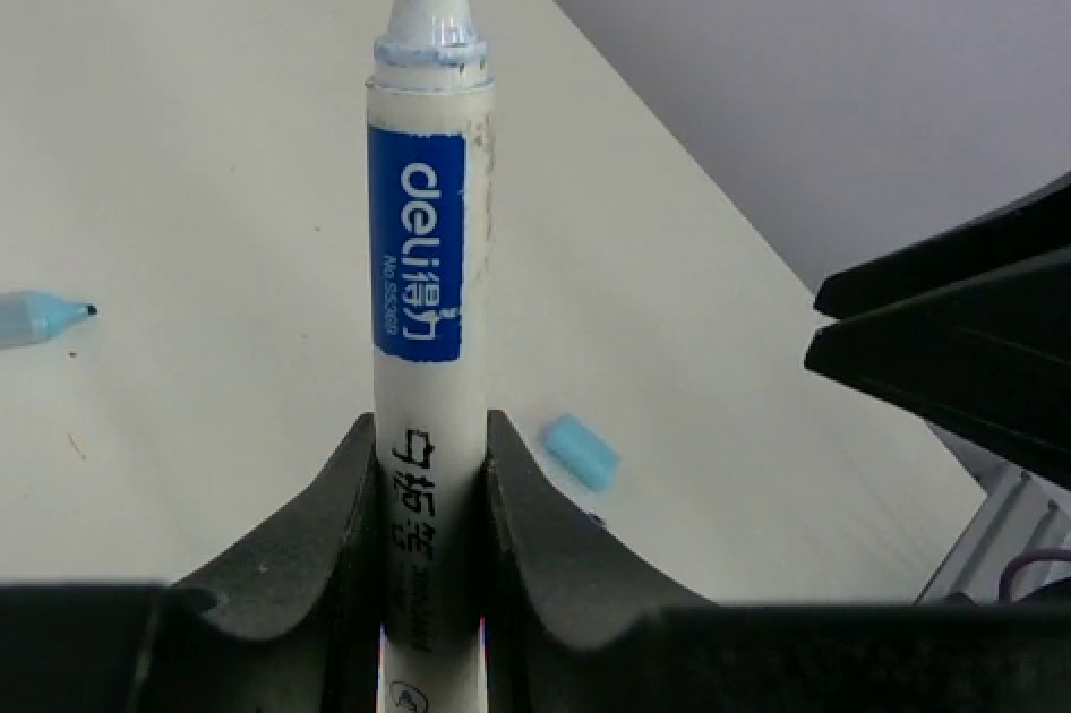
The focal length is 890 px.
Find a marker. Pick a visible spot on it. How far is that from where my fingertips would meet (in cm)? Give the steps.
Where the fingertips would meet: at (428, 430), depth: about 14.9 cm
Marker: at (429, 91), depth: about 9.5 cm
Forward = object depth - fingertip depth = 9.5 - 14.9 = -5.4 cm
Right of the fingertips: about 0.1 cm
Down from the fingertips: about -4.3 cm
Total distance = sqrt(forward^2 + right^2 + down^2) = sqrt((-5.4)^2 + 0.1^2 + (-4.3)^2) = 6.9 cm
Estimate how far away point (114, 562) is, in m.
0.34
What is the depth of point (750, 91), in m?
0.79
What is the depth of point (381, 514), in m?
0.12
